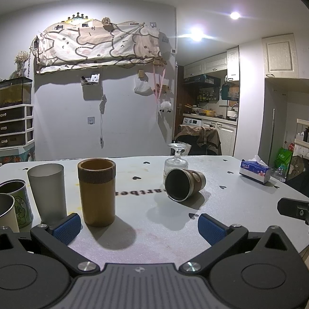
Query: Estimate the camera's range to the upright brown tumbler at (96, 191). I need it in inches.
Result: Maybe 12.3 inches.
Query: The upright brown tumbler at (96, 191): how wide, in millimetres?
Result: It measures about 68 millimetres.
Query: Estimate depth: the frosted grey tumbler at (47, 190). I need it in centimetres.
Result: Maybe 30.2 centimetres.
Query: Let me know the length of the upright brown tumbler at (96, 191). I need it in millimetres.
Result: My estimate is 139 millimetres.
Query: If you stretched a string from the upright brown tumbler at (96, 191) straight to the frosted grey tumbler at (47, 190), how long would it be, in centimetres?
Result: About 9.7 centimetres apart.
